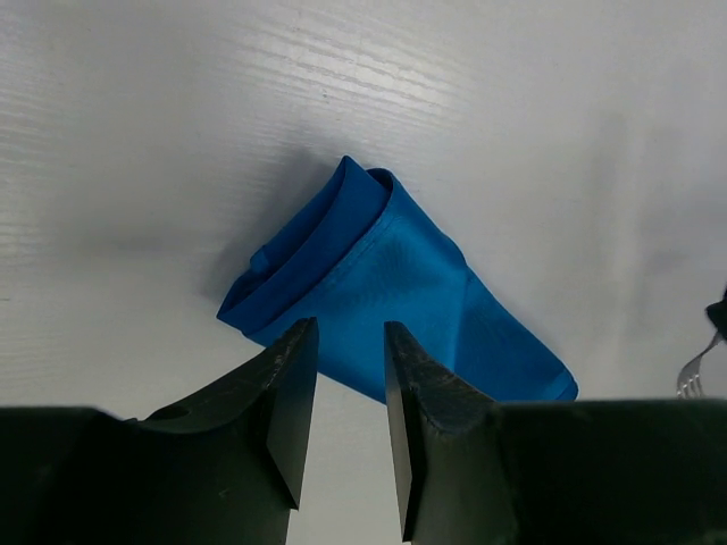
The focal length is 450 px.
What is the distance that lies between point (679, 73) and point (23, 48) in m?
0.31

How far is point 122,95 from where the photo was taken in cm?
13.8

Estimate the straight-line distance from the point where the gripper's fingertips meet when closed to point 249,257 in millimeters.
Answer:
58

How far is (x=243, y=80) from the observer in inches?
5.98

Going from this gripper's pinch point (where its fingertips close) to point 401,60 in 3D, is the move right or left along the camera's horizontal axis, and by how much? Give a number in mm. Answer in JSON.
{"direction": "right", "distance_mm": 20}

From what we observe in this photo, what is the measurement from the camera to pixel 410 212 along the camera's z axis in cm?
17.6

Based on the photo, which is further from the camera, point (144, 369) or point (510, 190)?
point (510, 190)

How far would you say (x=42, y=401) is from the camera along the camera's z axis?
167 millimetres

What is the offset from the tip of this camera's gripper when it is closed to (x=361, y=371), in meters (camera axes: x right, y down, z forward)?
(0.003, 0.029, 0.065)

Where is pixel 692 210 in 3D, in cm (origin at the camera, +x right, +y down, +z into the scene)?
(24.5, -5.1, 33.1)

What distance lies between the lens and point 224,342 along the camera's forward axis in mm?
193

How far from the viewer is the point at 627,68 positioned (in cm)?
23.5

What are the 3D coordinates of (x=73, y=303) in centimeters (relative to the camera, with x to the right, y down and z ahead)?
(-10.5, 0.9, 15.7)

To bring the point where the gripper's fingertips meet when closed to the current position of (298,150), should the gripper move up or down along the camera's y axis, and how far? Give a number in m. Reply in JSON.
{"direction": "up", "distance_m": 0.066}

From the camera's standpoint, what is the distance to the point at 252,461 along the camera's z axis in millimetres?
66

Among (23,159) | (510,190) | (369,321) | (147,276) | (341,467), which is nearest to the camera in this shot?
(23,159)

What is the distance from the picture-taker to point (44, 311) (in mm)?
154

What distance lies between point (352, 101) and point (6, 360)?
0.516 feet

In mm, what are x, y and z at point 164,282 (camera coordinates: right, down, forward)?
(-78, 1, 170)

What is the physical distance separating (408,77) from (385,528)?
300mm

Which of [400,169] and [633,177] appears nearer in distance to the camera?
[400,169]

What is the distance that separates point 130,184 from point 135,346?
65 mm

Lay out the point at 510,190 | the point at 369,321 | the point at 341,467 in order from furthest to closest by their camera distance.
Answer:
the point at 341,467 > the point at 510,190 > the point at 369,321

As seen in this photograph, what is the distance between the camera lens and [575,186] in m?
0.26

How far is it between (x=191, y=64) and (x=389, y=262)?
9.9 centimetres

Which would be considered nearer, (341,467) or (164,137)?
(164,137)

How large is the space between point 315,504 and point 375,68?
245mm
